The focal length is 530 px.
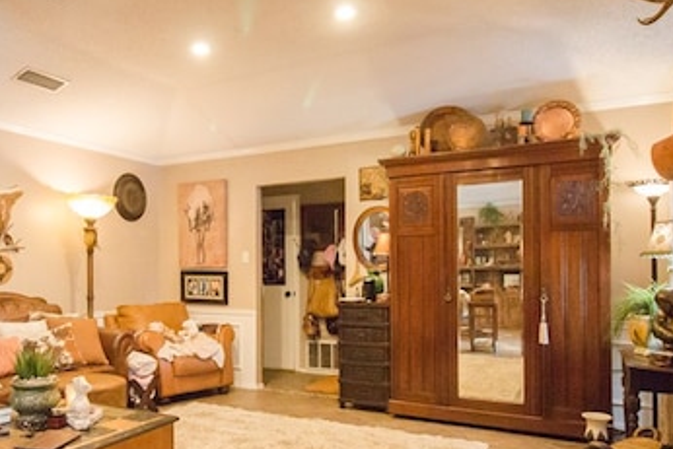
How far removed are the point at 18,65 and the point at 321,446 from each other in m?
3.53

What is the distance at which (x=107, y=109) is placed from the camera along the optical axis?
469 cm

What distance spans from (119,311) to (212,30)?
288cm

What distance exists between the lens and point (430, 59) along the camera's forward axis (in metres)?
4.30

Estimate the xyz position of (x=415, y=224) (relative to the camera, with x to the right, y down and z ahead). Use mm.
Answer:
(593, 26, 4611)

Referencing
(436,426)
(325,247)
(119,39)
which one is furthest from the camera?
(325,247)

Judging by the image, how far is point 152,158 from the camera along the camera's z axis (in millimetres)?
6079

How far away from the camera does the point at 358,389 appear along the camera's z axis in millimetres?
4711

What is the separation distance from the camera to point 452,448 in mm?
3684

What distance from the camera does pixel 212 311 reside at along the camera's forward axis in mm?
5855

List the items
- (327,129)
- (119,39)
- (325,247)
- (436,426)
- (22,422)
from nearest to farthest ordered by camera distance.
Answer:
1. (22,422)
2. (119,39)
3. (436,426)
4. (327,129)
5. (325,247)

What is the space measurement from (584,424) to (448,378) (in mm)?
945

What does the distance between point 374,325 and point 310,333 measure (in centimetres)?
212

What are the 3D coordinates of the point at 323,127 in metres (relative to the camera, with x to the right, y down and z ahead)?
(-0.18, -0.92, 5.40)

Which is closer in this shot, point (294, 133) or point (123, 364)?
point (123, 364)

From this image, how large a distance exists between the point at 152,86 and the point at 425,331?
310cm

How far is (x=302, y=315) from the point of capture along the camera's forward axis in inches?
266

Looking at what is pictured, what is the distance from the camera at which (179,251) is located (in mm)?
6080

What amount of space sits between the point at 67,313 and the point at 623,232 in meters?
4.85

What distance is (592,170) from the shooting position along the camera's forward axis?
4.30 m

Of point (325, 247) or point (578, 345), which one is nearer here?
point (578, 345)

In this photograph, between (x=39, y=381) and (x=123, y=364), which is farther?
(x=123, y=364)

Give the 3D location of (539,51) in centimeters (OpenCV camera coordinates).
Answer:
(134, -117, 423)
